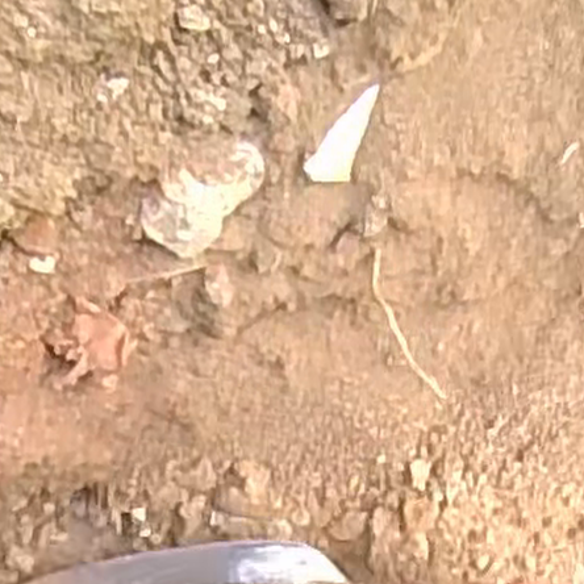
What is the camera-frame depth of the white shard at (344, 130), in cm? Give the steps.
Edge pixels: (380, 86), (310, 180)
True size parallel to the image plane: about 4.1 cm
Size in the image = sqrt((380 - 310)^2 + (180 - 86)^2) = 117 px
Focal length: about 1050 px
Distance from the camera = focal length * true size / size in the image = 1050 * 4.1 / 117 = 36.8 cm
